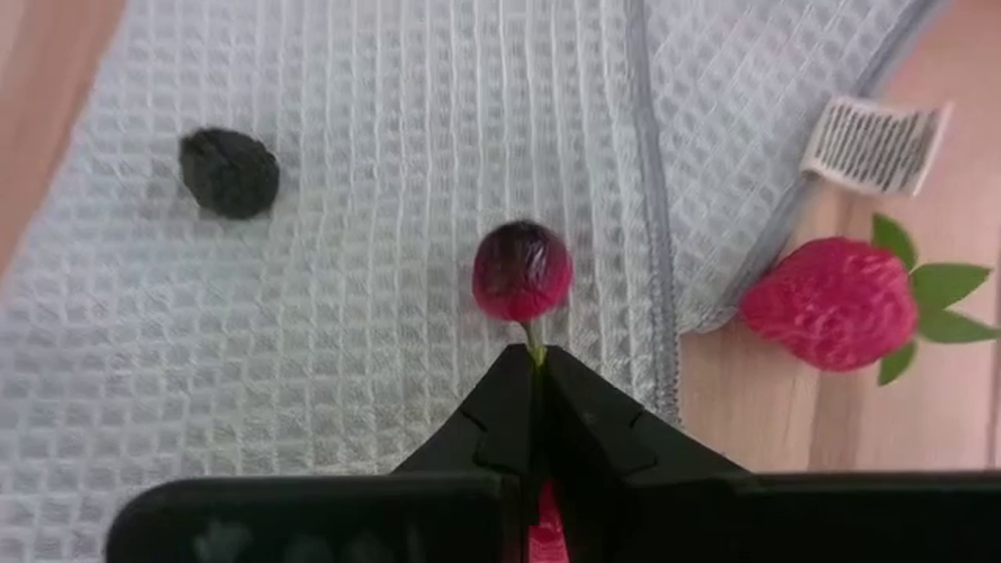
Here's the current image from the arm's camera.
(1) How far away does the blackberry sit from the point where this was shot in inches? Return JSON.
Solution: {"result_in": 4.9}
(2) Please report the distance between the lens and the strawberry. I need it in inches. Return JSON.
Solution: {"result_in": 4.3}
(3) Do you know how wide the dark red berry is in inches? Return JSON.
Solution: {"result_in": 0.9}
